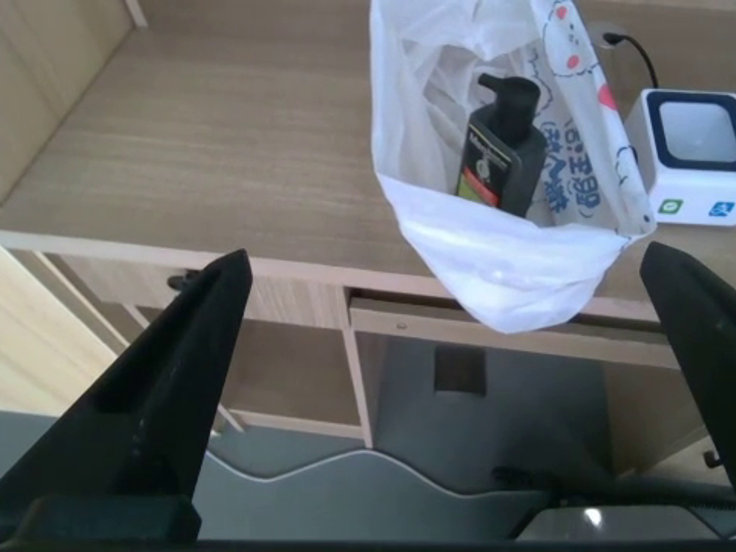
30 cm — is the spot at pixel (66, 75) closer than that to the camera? no
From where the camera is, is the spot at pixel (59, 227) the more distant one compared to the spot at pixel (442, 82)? no
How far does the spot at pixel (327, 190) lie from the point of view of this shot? ~48.0 cm
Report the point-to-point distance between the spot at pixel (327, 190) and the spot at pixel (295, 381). ~58.4 cm
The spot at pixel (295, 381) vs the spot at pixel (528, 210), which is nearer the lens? the spot at pixel (528, 210)
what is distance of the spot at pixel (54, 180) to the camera ~49.4 cm
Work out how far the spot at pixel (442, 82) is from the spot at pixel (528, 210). ~20.2 cm
